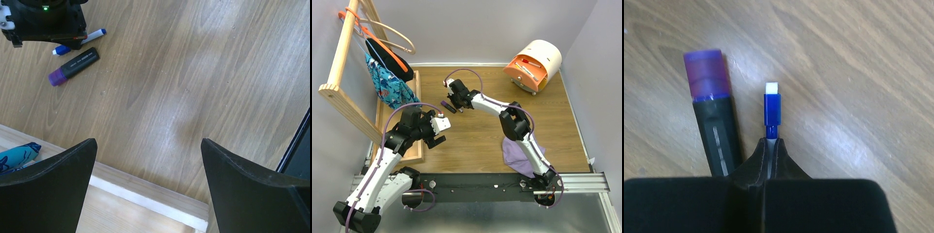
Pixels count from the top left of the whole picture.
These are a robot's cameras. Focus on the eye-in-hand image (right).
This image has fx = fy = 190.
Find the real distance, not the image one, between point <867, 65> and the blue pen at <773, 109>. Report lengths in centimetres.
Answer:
It's about 8.2 cm.
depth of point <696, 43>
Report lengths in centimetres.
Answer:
It's 14.4 cm away.
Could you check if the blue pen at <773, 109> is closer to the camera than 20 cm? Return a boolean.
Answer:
true
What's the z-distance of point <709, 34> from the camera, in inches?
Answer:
It's about 5.6 in away.
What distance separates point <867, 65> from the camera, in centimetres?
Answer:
Roughly 15.0 cm from the viewpoint.
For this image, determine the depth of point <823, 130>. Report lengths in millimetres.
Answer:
154 mm or so.
